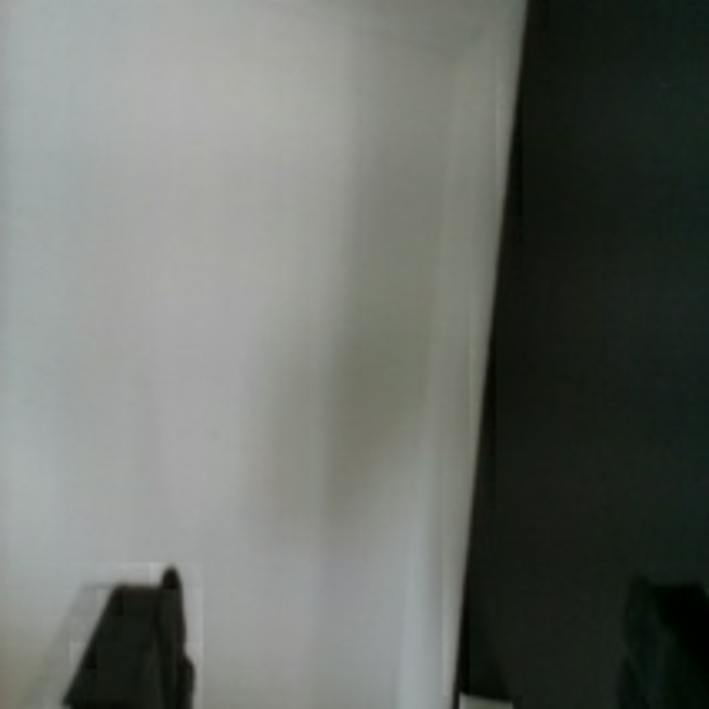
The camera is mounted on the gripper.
the depth at point column 540, row 24 in mm?
182
the depth at point column 494, row 244 in mm?
191
the depth at point column 494, row 267 in mm?
192
